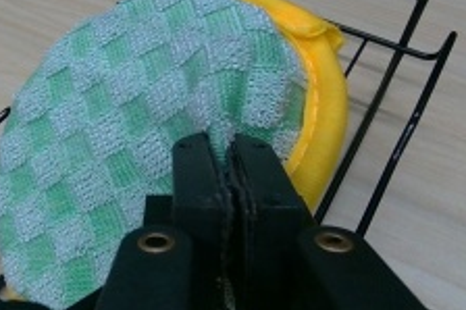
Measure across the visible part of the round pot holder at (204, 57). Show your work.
Real span: about 12.1 cm
Edge pixels: (0, 251), (325, 23)
Span in pixels = sqrt((325 - 0)^2 + (251 - 23)^2) = 397 px
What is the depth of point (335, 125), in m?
0.122
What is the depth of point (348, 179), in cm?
21.6
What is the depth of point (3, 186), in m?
0.147
